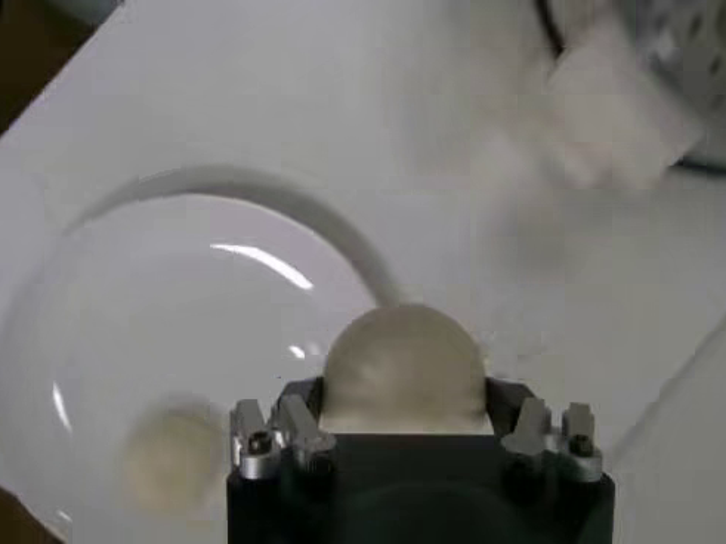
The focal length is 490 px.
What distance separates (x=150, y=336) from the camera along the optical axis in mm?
413

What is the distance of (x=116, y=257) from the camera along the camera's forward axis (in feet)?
1.30

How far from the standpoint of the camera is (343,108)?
0.41 metres

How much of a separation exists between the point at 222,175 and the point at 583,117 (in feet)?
0.92

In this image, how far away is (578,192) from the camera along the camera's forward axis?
44.9cm

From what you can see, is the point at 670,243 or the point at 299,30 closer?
the point at 299,30

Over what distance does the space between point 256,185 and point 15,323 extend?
0.721 ft

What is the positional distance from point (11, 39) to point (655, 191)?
44.97 inches

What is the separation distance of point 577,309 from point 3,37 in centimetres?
113.1

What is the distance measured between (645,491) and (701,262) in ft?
0.78

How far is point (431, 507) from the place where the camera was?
12.8 centimetres

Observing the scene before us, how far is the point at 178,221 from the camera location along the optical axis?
395 millimetres

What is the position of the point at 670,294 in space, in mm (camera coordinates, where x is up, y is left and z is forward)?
(-23, -315, 481)

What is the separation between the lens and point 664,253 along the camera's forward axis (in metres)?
0.47

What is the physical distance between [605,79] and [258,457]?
0.23 metres

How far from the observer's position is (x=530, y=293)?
18.02 inches

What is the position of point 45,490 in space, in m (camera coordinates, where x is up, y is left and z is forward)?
(-0.182, 0.264, 0.409)

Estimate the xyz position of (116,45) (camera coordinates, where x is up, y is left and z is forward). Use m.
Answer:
(0.176, 0.191, 0.381)

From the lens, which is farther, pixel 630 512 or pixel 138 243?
pixel 630 512

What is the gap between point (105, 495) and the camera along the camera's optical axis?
42.0 centimetres

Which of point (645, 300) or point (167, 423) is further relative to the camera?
point (645, 300)
